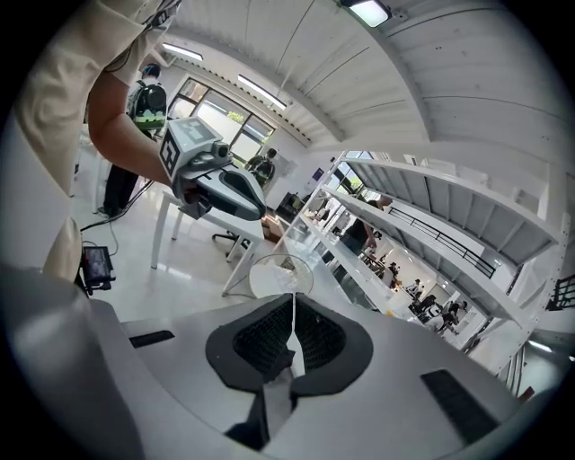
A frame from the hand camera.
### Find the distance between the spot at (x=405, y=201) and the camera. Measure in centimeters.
121.0 centimeters

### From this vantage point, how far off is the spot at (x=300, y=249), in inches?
67.5 inches

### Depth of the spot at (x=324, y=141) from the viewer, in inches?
129.8 inches

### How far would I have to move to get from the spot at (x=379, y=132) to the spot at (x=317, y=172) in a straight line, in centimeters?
319.8 centimeters

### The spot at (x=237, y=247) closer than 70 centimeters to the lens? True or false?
False

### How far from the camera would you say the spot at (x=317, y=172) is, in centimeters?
482.2 centimeters

